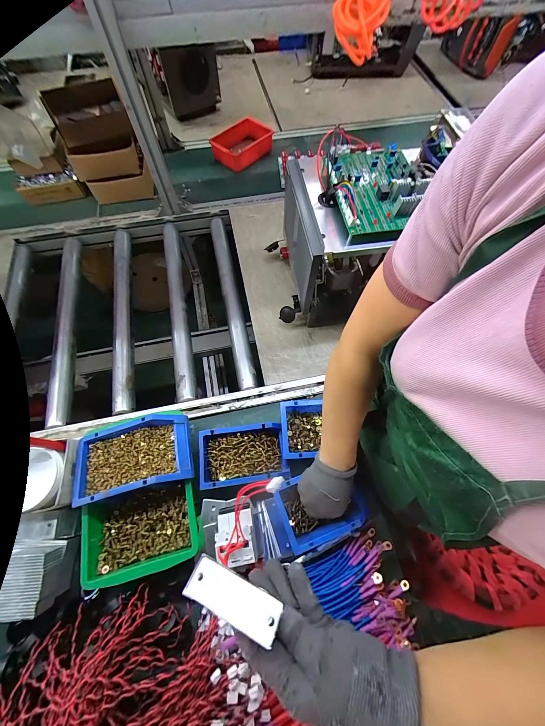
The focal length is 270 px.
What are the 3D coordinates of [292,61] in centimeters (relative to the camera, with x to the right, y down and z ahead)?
(8.8, -135.7, 120.4)

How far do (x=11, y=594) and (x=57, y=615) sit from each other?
0.087 metres

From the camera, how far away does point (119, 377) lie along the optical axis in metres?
0.640

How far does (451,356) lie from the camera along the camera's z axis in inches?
7.88

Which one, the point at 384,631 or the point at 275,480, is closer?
the point at 275,480

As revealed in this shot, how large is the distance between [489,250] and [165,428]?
19.79 inches

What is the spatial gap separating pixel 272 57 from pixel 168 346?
1.292 meters

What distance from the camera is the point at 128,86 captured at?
53.9cm

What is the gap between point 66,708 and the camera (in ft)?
1.061

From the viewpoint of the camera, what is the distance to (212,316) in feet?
4.475

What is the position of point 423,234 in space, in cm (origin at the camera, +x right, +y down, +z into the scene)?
(12.3, -10.4, 21.8)

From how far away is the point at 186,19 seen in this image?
20.87 inches

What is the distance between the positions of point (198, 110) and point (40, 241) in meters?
0.765

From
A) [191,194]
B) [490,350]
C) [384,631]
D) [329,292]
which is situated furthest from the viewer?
[191,194]

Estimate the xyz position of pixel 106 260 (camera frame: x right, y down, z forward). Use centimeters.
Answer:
(-87.9, -54.4, 142.0)

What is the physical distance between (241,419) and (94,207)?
33.62 inches

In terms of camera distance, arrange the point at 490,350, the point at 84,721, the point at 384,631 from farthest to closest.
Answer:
the point at 384,631 > the point at 84,721 > the point at 490,350

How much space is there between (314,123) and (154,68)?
0.580 meters

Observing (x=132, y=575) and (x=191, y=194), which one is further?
(x=191, y=194)

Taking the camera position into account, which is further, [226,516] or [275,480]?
[226,516]

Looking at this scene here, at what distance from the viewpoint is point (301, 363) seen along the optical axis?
0.651m

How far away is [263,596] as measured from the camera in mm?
228

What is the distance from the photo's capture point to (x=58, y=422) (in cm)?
61.0
